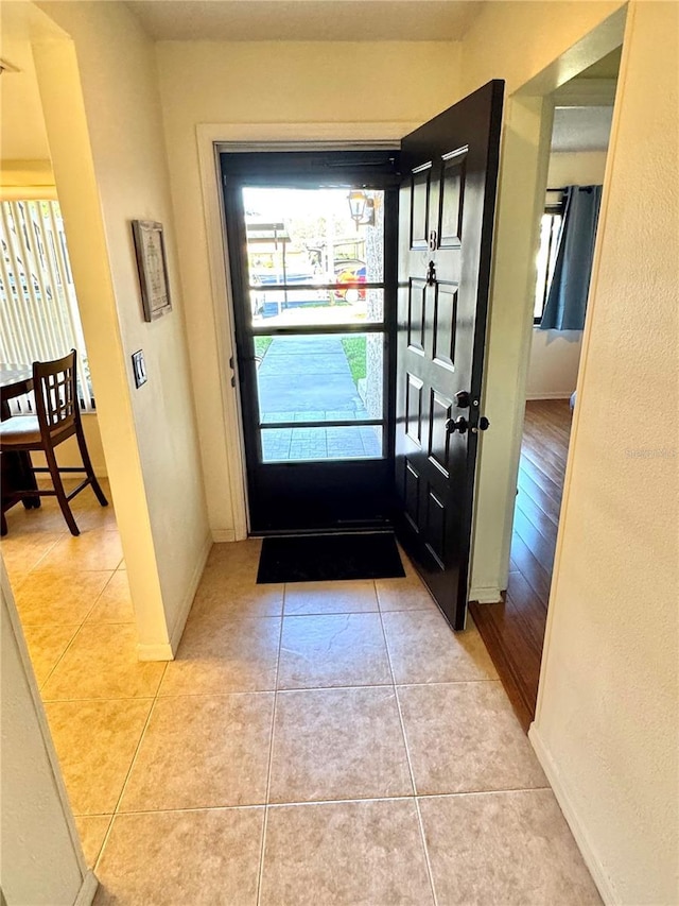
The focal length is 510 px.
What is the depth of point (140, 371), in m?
1.886
